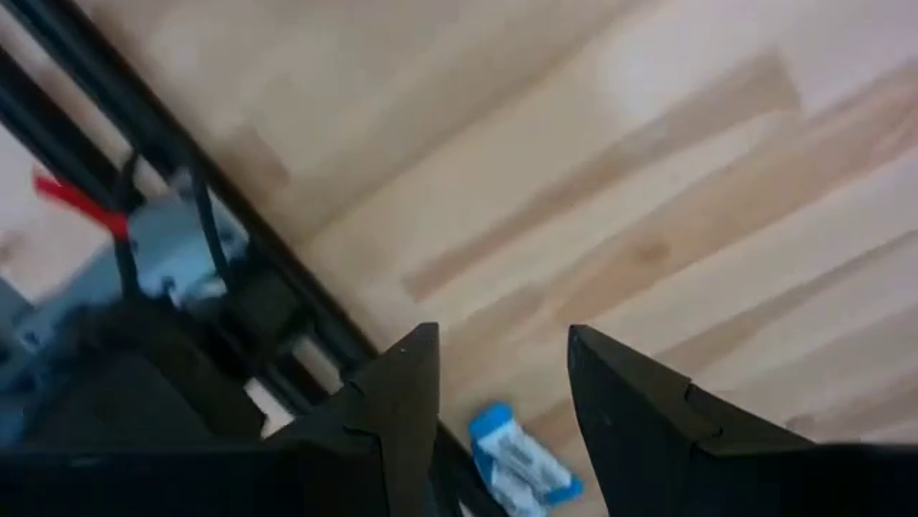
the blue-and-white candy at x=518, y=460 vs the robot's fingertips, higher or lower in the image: lower
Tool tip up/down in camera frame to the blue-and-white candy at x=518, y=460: down
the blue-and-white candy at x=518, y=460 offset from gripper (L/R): right 27 mm
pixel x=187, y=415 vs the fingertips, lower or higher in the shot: lower
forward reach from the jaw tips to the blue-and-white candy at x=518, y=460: 158 mm
